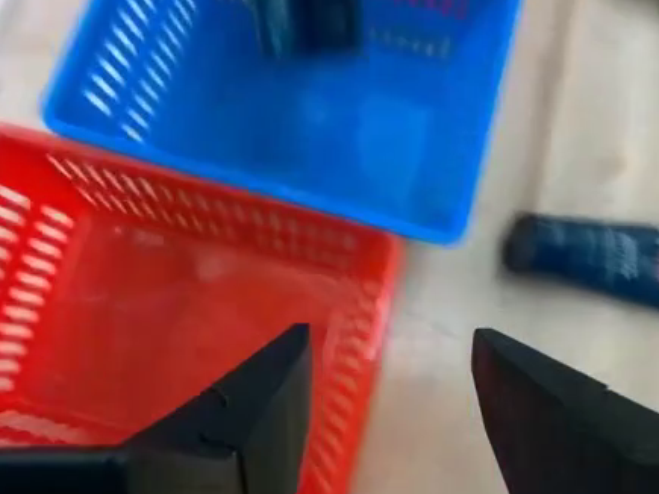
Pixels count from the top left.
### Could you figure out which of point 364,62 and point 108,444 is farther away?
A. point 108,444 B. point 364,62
B

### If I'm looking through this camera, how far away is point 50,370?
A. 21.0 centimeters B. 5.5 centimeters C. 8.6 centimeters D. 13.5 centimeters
A

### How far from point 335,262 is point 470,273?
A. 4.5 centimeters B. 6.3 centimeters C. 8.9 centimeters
B

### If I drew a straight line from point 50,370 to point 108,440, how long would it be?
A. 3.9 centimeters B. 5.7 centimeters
A

